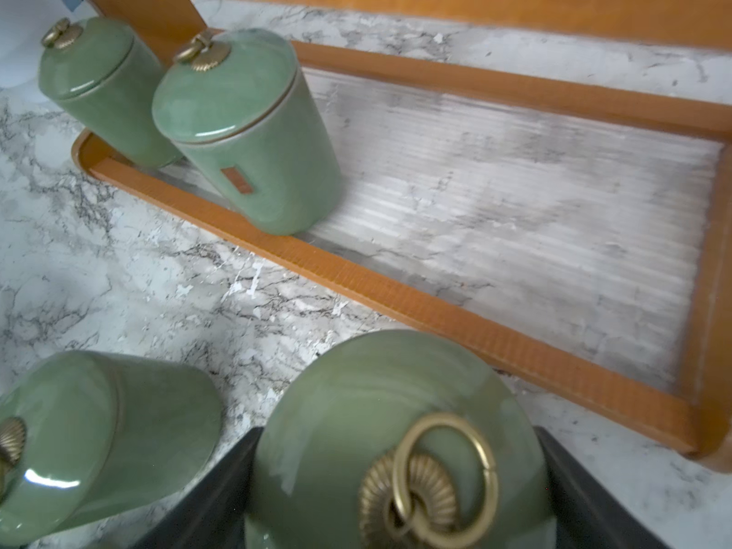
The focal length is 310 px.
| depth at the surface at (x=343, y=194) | 24.6 centimeters. |
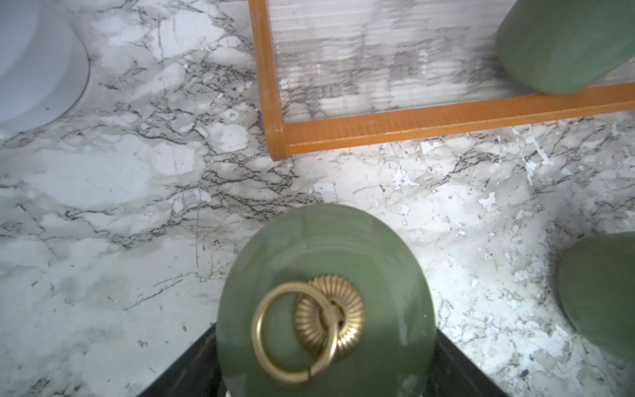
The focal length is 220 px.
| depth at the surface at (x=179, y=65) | 17.8 centimeters. |
